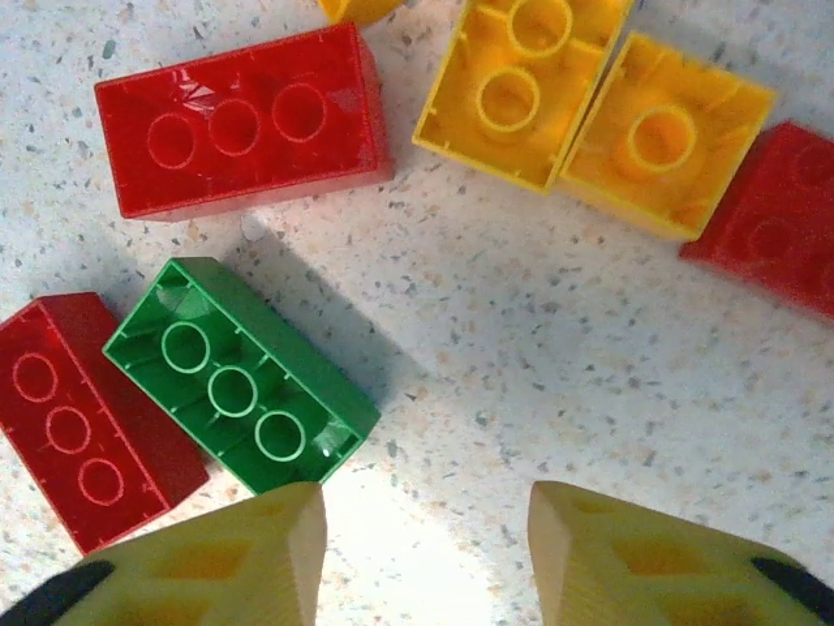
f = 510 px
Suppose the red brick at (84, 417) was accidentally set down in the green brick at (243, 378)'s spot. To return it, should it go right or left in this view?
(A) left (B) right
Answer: (A)
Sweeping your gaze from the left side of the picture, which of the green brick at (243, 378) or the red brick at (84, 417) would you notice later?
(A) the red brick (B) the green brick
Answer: (B)
